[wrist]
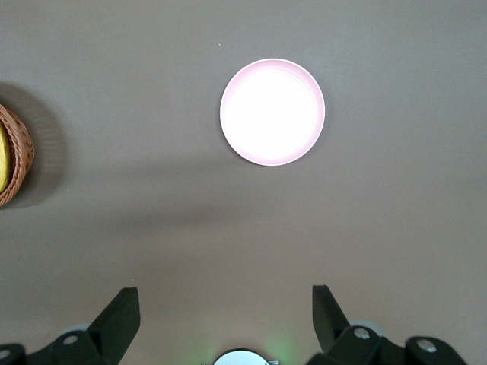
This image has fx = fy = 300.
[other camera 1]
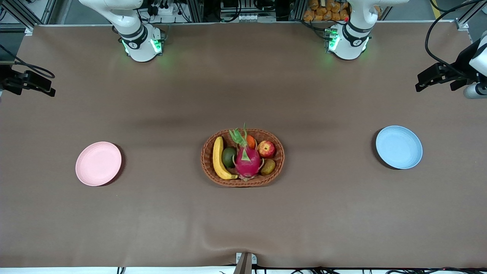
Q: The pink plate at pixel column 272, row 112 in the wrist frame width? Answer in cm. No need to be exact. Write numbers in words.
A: Twenty centimetres
